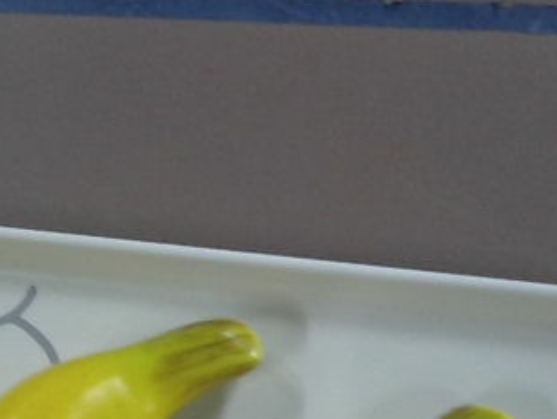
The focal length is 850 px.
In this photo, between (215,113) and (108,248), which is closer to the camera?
(108,248)

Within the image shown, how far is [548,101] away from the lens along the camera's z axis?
0.235m

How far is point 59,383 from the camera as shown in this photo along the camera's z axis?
18.3 cm

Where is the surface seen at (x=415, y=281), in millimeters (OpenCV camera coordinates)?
(34, 18, 208)

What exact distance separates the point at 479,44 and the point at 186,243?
0.328ft

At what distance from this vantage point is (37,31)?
25.2cm

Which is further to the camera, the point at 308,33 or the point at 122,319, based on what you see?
the point at 308,33

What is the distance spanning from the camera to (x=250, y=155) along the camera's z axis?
233 millimetres

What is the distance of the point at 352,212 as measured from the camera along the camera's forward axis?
22.5cm

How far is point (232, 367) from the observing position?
19.5cm

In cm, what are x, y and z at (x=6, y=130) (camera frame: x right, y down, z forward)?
(-7.7, -2.2, 23.9)

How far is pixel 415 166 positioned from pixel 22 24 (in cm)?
12.3

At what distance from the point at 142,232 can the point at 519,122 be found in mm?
106

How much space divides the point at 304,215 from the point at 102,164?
58 mm

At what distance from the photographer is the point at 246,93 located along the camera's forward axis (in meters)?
0.240

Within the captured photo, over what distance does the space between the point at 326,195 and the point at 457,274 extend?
40mm

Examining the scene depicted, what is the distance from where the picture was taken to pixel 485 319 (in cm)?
20.9

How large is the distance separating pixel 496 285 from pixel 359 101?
0.065 metres

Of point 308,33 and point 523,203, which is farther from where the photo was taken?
point 308,33

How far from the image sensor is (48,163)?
235 millimetres

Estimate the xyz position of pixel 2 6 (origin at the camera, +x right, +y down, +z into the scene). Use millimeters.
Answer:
(-83, -61, 256)
